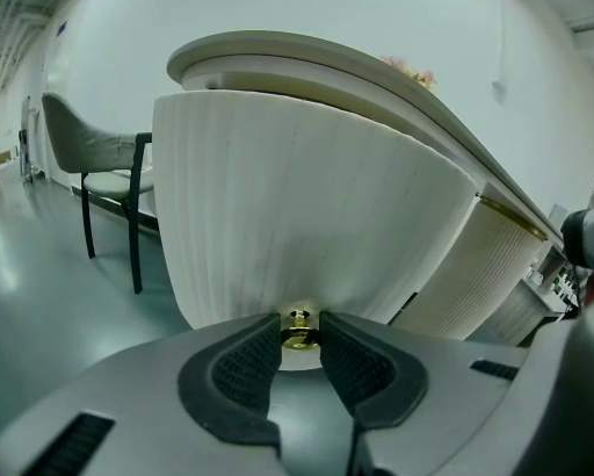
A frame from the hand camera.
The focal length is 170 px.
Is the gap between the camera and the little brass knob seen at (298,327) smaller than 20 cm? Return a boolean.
True
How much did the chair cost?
Can't tell from the photo.
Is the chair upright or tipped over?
The chair is standing upright on the floor.
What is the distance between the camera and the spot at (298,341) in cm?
9.9
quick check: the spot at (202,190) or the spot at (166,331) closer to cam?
spot at (202,190)
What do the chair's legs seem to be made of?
They look like dark-painted metal.
